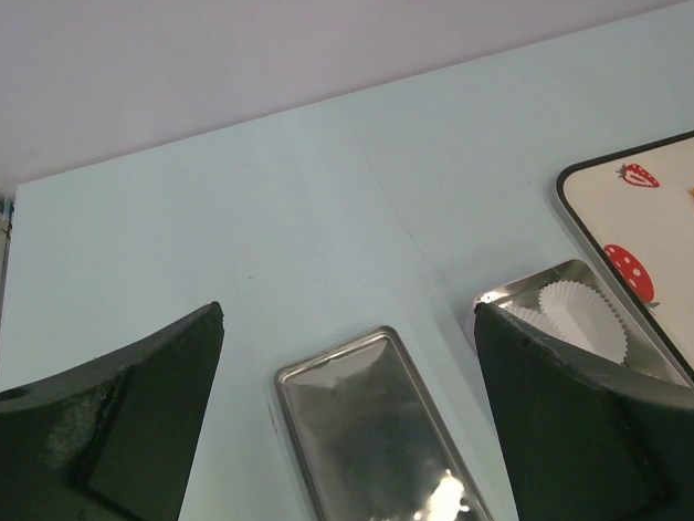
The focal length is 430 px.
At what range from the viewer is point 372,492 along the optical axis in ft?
1.086

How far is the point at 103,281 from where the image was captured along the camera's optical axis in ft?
1.475

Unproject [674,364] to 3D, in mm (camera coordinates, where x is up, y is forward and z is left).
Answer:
(-88, 357, -277)

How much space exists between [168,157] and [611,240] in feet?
1.689

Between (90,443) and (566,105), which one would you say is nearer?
(90,443)

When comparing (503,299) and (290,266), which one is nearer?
(503,299)

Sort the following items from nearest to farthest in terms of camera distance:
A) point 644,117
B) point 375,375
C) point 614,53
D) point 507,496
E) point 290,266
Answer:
point 507,496, point 375,375, point 290,266, point 644,117, point 614,53

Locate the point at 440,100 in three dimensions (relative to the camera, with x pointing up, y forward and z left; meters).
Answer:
(0.211, 0.567, -0.123)

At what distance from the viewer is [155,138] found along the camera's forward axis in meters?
0.545

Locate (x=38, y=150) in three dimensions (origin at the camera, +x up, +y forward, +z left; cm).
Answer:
(12.8, 50.7, 36.3)

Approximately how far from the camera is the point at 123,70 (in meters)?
0.465

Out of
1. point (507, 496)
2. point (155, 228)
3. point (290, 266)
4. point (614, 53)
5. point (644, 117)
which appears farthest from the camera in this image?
point (614, 53)

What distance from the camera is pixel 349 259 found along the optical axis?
44.6 centimetres

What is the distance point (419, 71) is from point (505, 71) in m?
0.118

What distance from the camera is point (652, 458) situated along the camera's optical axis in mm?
61

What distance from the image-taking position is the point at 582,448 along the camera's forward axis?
0.261 ft

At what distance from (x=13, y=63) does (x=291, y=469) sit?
18.36 inches

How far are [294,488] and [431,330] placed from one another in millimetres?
178

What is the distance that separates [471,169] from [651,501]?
1.540 ft

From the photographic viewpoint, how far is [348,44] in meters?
0.528

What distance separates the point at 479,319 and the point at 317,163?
1.331 ft

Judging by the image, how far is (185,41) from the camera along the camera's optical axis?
0.463m

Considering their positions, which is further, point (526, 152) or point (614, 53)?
point (614, 53)
